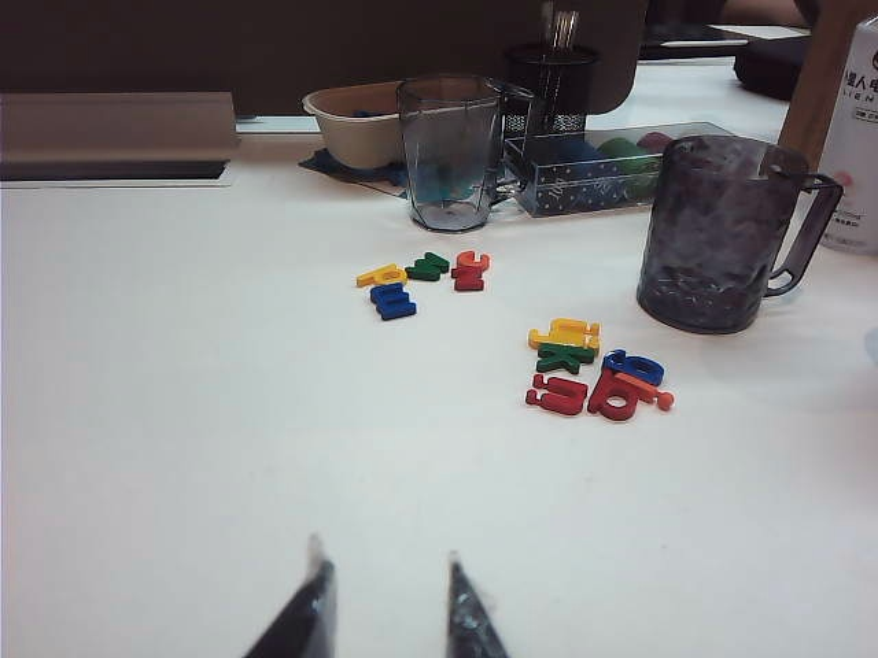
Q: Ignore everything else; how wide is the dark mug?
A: The width across the dark mug works out to 0.104 m.
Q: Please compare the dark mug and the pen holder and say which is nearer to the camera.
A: Checking the dark mug against the pen holder, the one with less depth is the dark mug.
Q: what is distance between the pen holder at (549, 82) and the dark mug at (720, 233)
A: As the crow flies, the pen holder to the dark mug is 0.297 m.
